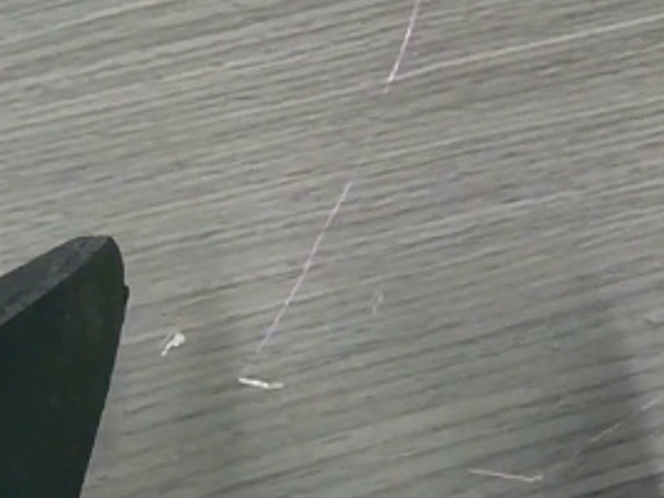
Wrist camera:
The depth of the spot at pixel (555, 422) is 194 millimetres.
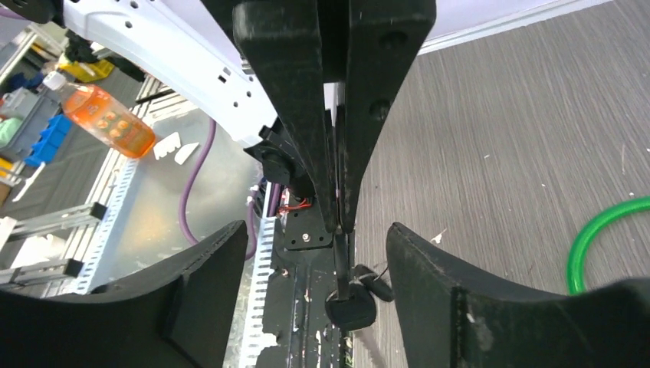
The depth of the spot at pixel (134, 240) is 578 millimetres.
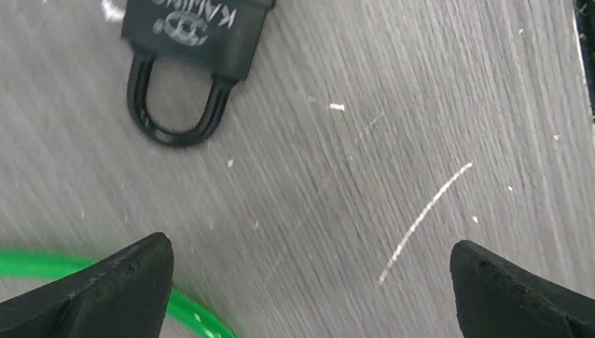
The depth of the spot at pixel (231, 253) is 240 millimetres.
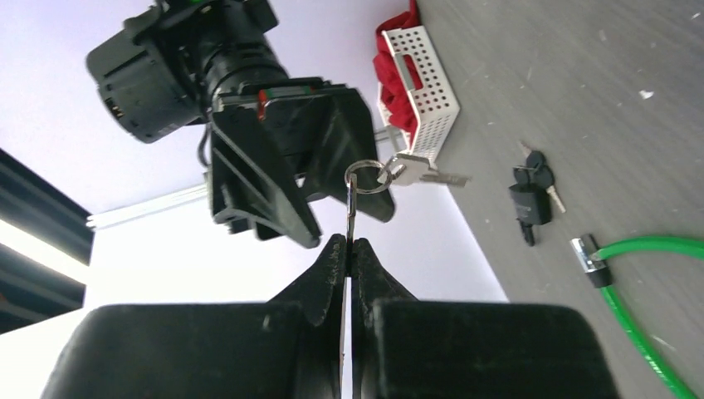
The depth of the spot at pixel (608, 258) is 384 millimetres.
